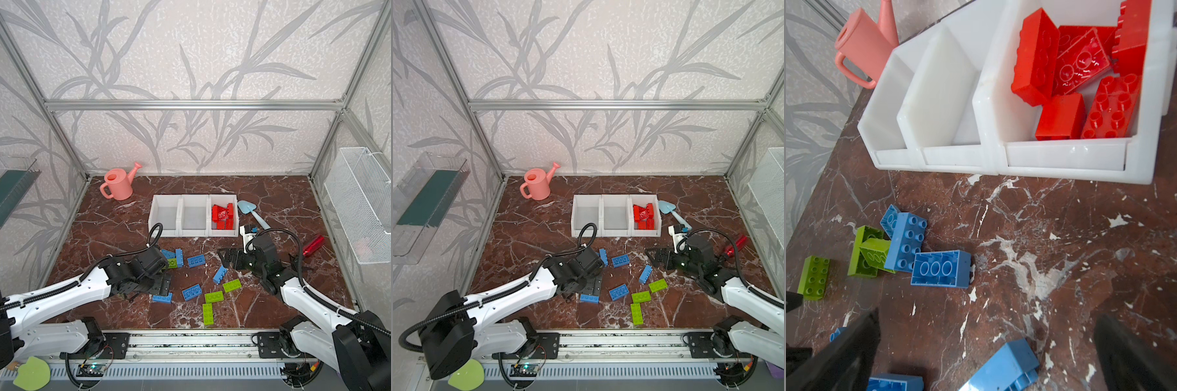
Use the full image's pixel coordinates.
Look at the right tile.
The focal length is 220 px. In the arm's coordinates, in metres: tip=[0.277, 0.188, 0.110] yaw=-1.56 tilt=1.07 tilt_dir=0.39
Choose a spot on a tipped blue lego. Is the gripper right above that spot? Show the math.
Tipped blue lego: pixel (1003, 367)
Going straight down, the gripper lands at: (1055, 321)
Error right in the picture ≈ -0.029 m
Error up in the picture ≈ -0.026 m
Picture right, in the arm's axes = (cos(yaw), sin(yaw)) = (cos(-1.56), sin(-1.56)) = (0.011, -1.000)
Picture up, in the arm's axes = (-sin(yaw), cos(yaw)) = (1.000, 0.011)
Move = error right · picture right + error up · picture up = -0.029 · (0.011, -1.000) + (-0.026) · (1.000, 0.011) = (-0.026, 0.029) m
New position = tip + move = (0.277, 0.188) + (-0.026, 0.029) = (0.251, 0.217) m
Length of the move = √((-0.026)² + 0.029²) = 0.039 m
Lined up (within 0.02 m)? 0.039 ≥ 0.02, so no
